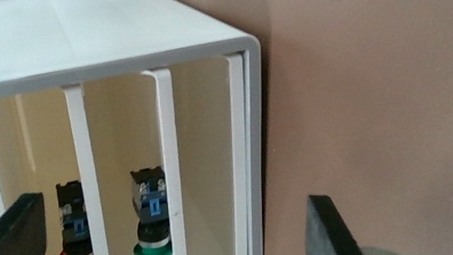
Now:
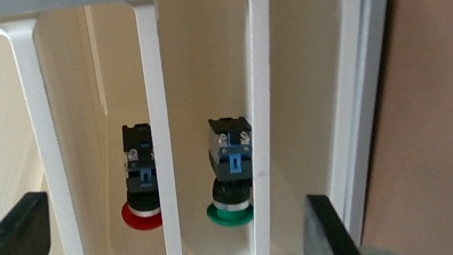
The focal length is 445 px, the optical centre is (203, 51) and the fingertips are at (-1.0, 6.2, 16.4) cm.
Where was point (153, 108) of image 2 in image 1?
[83, 167]
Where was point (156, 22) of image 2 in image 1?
[82, 99]
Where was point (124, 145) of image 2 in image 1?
[59, 202]
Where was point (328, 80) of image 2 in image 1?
[225, 132]
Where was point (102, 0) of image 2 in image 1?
[38, 87]
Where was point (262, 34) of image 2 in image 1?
[168, 103]
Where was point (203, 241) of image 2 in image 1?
out of view
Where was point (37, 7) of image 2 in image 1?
out of view
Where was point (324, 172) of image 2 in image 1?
[228, 204]
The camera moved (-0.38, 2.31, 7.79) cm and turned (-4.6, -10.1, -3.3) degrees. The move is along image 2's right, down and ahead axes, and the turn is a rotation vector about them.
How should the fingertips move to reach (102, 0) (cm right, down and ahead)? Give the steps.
In image 1: (38, 87)
Lens distortion: small
Without the rotation = (38, 87) rotated by (4.6, 10.1, 3.3) degrees = (122, 43)
Parallax in y = 43 - 0 = 43 px
Pixels from centre = 43 - 51 = -8 px
Depth = (focal length × move down - pixels from centre × move ahead) / parallax = (445 × 2.31 - (-8) × 7.79) / 43 = (1027.95 - (-62.32)) / 43 = 1090.27 / 43 = 25.4 cm
Right of the camera = (x - centre x) × depth / focal length = (102 - 203) × 25.4 / 445 = -5.8 cm
Down from the camera = (y - centre y) × depth / focal length = (0 - 51) × 25.4 / 445 = -2.9 cm
Offset = (right, down, depth) - fingertips = (-5.8, -2.9, 25.4) - (-1.0, 6.2, 16.4) = (-4.8, -9.1, 9.0) cm
Between the fingers? no
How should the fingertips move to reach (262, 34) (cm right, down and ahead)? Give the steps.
In image 1: (168, 103)
Lens distortion: small
Without the rotation = (168, 103) rotated by (4.6, 10.1, 3.3) degrees = (245, 67)
Parallax in y = 67 - 34 = 33 px
Pixels from centre = 67 - 51 = 16 px
Depth = (focal length × move down - pixels from centre × move ahead) / parallax = (445 × 2.31 - 16 × 7.79) / 33 = (1027.95 - 124.64) / 33 = 903.31 / 33 = 27.4 cm
Right of the camera = (x - centre x) × depth / focal length = (262 - 203) × 27.4 / 445 = 3.6 cm
Down from the camera = (y - centre y) × depth / focal length = (34 - 51) × 27.4 / 445 = -1.0 cm
Offset = (right, down, depth) - fingertips = (3.6, -1.0, 27.4) - (-1.0, 6.2, 16.4) = (4.6, -7.2, 11.0) cm
Between the fingers? no
